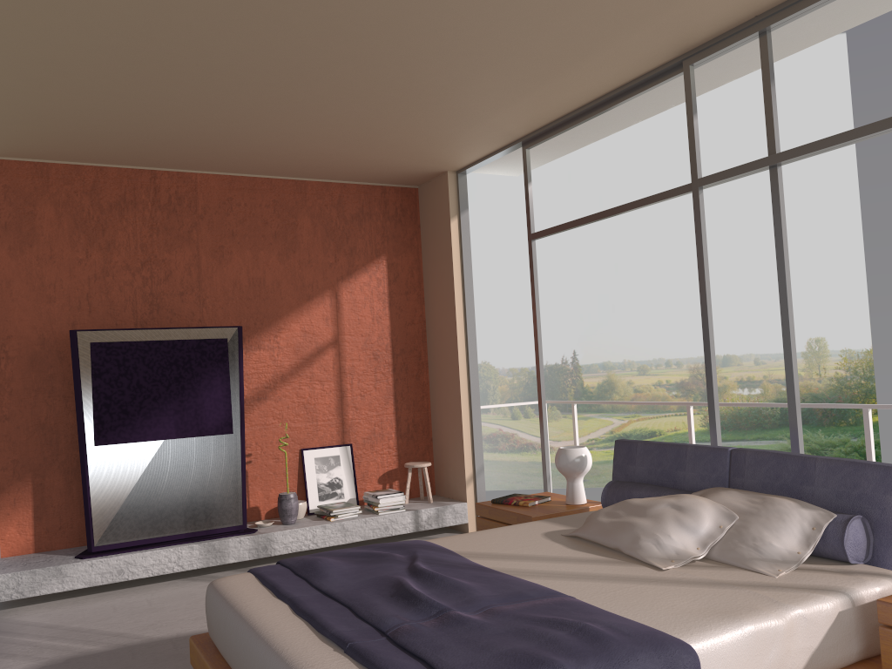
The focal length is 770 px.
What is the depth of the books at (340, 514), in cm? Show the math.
Endpoints: (315, 514), (361, 513)
True span ≈ 37.8 cm
Span in pixels = sqrt((361 - 315)^2 + (514 - 513)^2) = 46 px
Depth = focal length * true span / span in pixels = 770 * 37.8 / 46 = 632.7 cm
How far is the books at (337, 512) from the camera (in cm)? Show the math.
Endpoints: (319, 515), (361, 511)
True span ≈ 34.2 cm
Span in pixels = sqrt((361 - 319)^2 + (515 - 511)^2) = 42 px
Depth = focal length * true span / span in pixels = 770 * 34.2 / 42 = 627.0 cm
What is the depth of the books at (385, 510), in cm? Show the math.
Endpoints: (364, 510), (405, 510)
True span ≈ 34.7 cm
Span in pixels = 405 - 364 = 41 px
Depth = focal length * true span / span in pixels = 770 * 34.7 / 41 = 651.7 cm
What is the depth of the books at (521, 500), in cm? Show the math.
Endpoints: (493, 498), (549, 501)
True span ≈ 35.3 cm
Span in pixels = sqrt((549 - 493)^2 + (501 - 498)^2) = 56 px
Depth = focal length * true span / span in pixels = 770 * 35.3 / 56 = 485.4 cm
